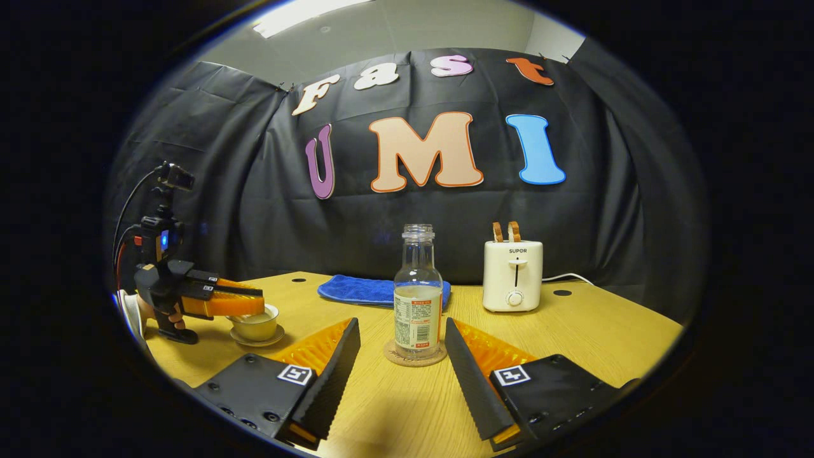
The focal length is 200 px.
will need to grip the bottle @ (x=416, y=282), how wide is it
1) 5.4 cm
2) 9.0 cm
1) 5.4 cm

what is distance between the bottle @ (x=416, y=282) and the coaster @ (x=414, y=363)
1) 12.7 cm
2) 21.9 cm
1) 12.7 cm

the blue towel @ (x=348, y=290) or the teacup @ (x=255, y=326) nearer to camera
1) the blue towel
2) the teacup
2) the teacup

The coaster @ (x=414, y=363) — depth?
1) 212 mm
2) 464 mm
1) 212 mm

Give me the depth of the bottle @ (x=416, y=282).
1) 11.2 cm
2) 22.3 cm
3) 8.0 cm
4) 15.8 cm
2) 22.3 cm

